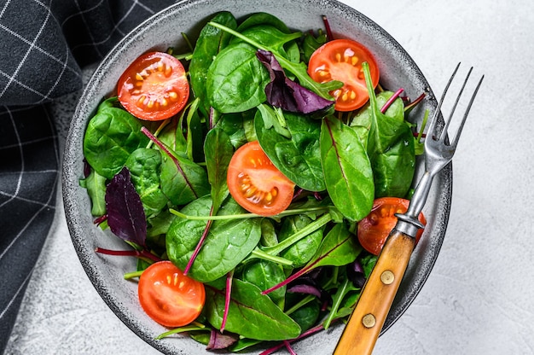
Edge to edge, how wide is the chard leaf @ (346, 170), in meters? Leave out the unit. 0.022
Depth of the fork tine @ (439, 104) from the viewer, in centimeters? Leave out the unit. 46.4
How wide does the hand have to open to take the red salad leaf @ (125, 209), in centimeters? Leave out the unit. 1.7
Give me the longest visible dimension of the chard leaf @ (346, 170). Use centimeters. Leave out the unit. 4.8
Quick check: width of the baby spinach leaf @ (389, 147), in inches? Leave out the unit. 0.8
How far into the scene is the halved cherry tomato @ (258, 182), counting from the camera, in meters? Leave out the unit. 0.465
